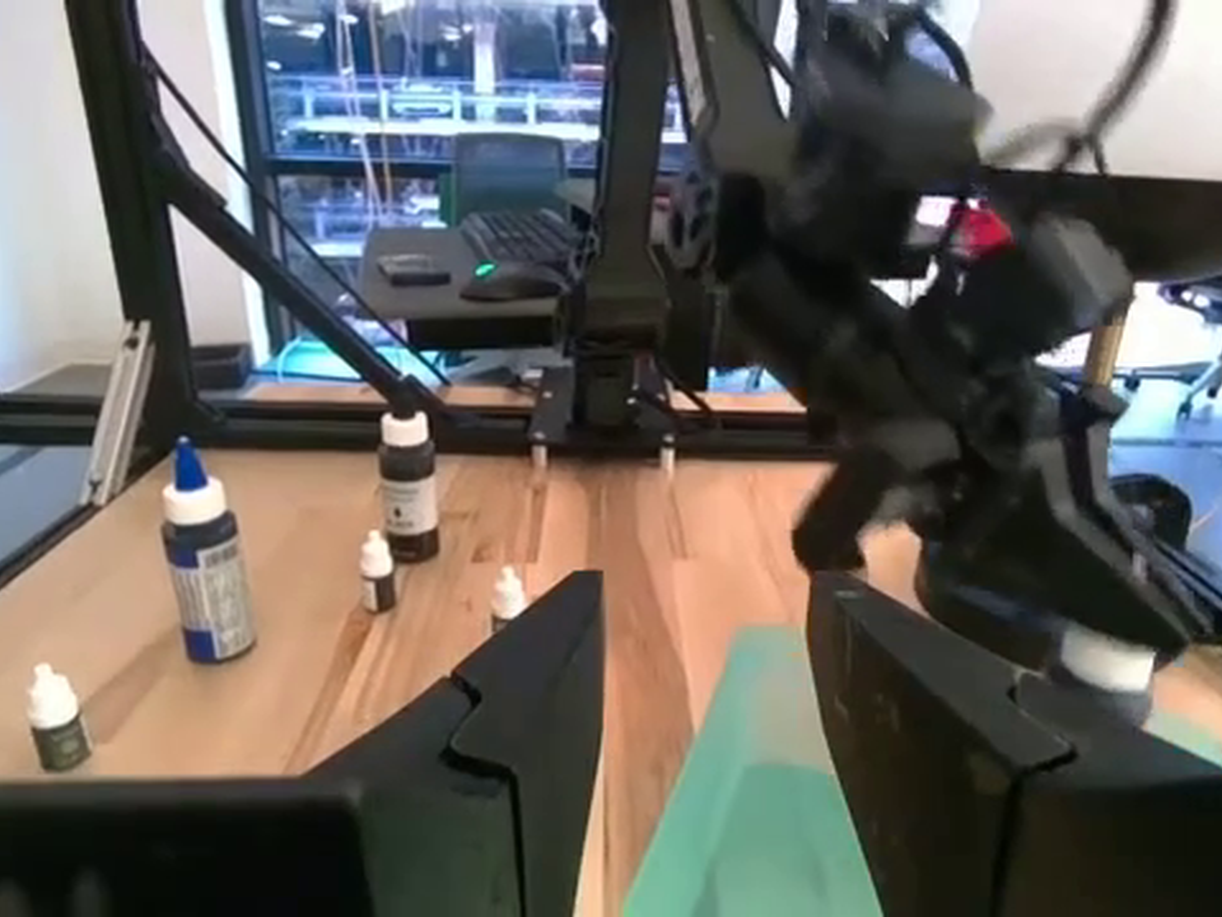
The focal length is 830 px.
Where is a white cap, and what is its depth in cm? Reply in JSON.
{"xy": [54, 704], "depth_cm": 35.2}
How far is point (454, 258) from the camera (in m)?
1.126
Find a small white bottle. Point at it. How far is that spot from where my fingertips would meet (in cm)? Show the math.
Where the fingertips would meet: pixel (716, 603), depth ≈ 10.9 cm
Small white bottle: pixel (378, 569), depth ≈ 47.6 cm
Forward = object depth - fingertip depth = 47.6 - 10.9 = 36.7 cm
Right of the fingertips ≈ -15.9 cm
Down from the fingertips ≈ 4.3 cm
Distance = √(forward² + right² + down²) = √(36.7² + (-15.9)² + 4.3²) = 40.2 cm
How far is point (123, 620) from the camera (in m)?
0.468
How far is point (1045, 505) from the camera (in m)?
0.263
